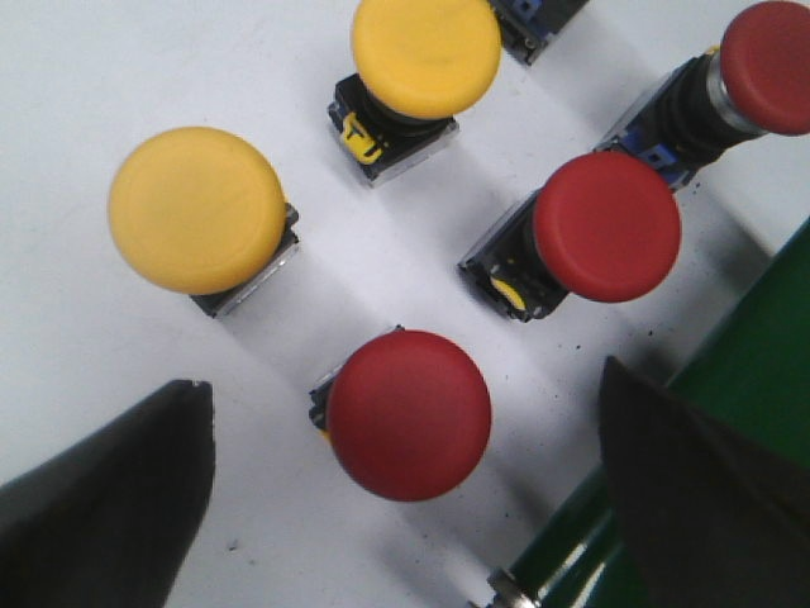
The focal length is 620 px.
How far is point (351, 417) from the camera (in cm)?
14.0
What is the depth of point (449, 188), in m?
0.229
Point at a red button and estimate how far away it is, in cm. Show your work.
Position in the image: (409, 411)
Opposite edges: (408, 331), (408, 499)
Size in the image = 499 - 331 = 168 px
True size ≈ 3.8 cm
Depth = focal length * true size / size in the image = 620 * 3.8 / 168 = 14.0 cm
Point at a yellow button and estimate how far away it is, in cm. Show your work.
Position in the image: (195, 209)
Opposite edges: (118, 171), (275, 249)
Size in the image = sqrt((275 - 118)^2 + (249 - 171)^2) = 175 px
True size ≈ 3.8 cm
Depth = focal length * true size / size in the image = 620 * 3.8 / 175 = 13.5 cm
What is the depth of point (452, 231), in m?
0.227
